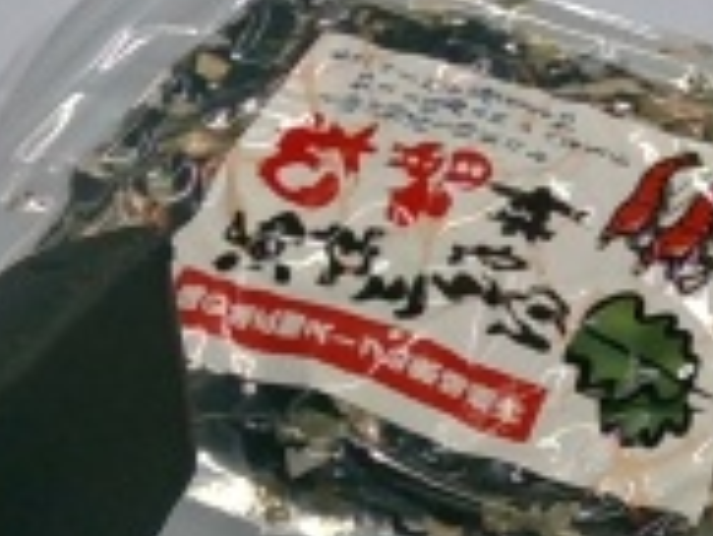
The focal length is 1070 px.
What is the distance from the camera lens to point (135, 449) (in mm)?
88

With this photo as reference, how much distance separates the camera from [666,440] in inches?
7.53

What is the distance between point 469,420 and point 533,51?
112 millimetres

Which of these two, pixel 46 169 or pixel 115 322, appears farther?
pixel 46 169

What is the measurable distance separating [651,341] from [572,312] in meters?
0.017

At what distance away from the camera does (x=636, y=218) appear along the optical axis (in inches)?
8.98

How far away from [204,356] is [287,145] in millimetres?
58

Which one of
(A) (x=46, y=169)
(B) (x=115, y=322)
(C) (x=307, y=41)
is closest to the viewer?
(B) (x=115, y=322)

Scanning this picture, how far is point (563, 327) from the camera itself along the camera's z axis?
209 millimetres

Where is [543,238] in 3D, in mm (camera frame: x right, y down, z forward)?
(40, -6, 224)

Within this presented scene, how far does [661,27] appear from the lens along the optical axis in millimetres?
292

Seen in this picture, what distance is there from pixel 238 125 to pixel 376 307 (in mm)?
63

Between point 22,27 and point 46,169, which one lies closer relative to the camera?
point 46,169

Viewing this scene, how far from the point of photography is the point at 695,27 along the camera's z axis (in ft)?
0.956

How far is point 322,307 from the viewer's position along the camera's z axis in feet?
0.708

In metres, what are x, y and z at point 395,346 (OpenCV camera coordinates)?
(0.008, 0.015, 0.208)

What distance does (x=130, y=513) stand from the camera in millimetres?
87

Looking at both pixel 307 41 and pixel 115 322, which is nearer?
pixel 115 322

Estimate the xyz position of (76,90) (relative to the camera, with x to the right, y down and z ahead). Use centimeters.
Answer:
(-6.2, -4.0, 26.5)

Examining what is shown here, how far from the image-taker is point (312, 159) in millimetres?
244

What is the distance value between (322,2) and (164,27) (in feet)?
0.128

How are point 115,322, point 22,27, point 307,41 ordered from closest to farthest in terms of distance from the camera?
point 115,322 → point 307,41 → point 22,27
